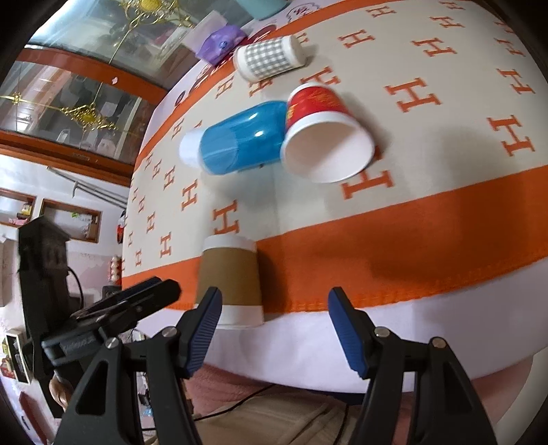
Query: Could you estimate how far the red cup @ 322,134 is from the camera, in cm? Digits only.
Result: 13.3
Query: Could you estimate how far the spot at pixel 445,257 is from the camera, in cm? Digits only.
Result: 11.7
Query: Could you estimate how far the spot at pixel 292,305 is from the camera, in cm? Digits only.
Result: 18.8
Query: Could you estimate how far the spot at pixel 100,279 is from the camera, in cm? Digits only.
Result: 122.7
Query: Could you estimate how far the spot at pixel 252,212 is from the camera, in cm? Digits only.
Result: 23.4
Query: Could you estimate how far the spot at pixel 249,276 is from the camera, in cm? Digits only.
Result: 18.6
